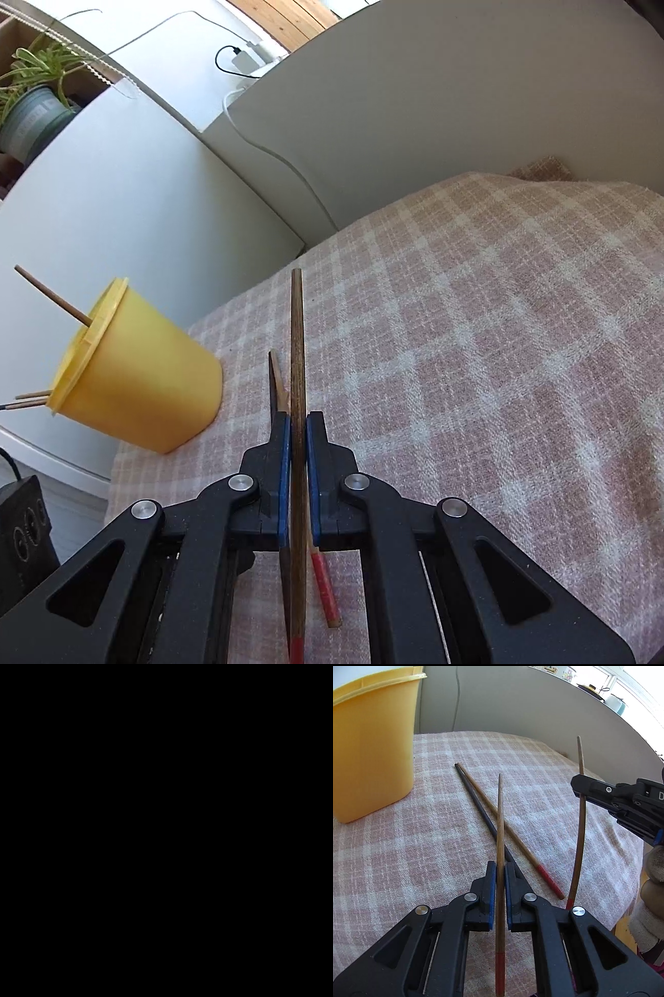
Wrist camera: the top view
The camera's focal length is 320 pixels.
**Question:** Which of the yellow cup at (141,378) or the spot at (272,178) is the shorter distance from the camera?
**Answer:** The yellow cup at (141,378) is closest.

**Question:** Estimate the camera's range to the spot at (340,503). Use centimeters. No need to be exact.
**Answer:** That's 7 cm.

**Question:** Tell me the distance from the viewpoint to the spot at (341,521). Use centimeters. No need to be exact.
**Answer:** It's 7 cm away.

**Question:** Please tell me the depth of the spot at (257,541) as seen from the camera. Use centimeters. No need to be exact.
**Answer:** Estimated at 6 cm.

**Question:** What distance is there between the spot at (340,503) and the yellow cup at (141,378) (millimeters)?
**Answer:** Around 207 mm.

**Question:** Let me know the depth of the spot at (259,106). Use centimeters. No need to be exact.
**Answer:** Roughly 34 cm from the viewpoint.

